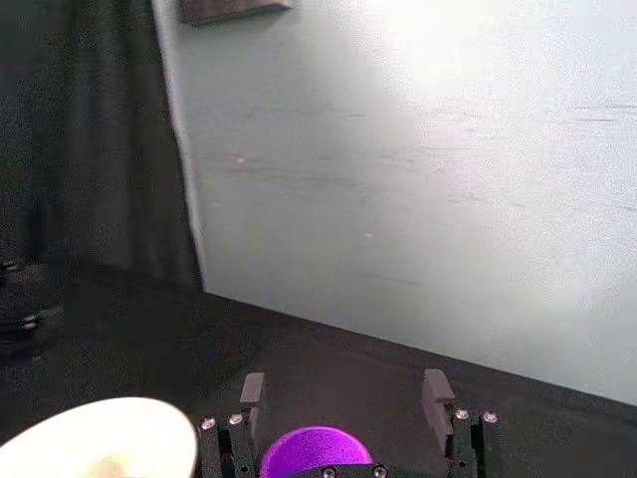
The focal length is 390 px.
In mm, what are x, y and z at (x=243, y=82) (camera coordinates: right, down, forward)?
(-160, -337, 837)

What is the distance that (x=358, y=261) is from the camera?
0.819 metres

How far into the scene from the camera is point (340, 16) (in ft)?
2.297

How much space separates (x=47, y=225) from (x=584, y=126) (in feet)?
3.270

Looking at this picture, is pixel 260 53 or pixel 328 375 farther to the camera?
pixel 260 53

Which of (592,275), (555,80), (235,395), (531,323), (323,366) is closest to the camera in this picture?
(235,395)

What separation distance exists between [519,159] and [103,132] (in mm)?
830

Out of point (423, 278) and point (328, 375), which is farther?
point (423, 278)

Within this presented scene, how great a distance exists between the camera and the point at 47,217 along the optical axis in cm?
80.8

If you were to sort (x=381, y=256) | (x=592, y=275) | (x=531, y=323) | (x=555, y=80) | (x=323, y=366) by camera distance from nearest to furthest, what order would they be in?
1. (x=323, y=366)
2. (x=555, y=80)
3. (x=592, y=275)
4. (x=531, y=323)
5. (x=381, y=256)

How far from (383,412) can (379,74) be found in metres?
0.562

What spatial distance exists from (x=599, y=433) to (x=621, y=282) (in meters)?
0.350

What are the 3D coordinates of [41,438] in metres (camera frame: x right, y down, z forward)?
(-0.190, 0.137, 0.267)

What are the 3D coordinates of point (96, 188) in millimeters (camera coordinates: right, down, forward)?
(-493, -113, 864)

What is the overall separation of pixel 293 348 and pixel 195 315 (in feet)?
0.567

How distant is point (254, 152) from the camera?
34.34 inches

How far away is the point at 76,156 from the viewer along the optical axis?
0.825 metres

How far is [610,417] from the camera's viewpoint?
368 millimetres

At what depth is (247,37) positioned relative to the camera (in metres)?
0.803

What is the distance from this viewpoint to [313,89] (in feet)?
2.506

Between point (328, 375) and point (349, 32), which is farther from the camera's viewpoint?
point (349, 32)

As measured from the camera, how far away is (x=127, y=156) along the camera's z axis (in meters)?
0.889

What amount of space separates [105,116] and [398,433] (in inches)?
33.56
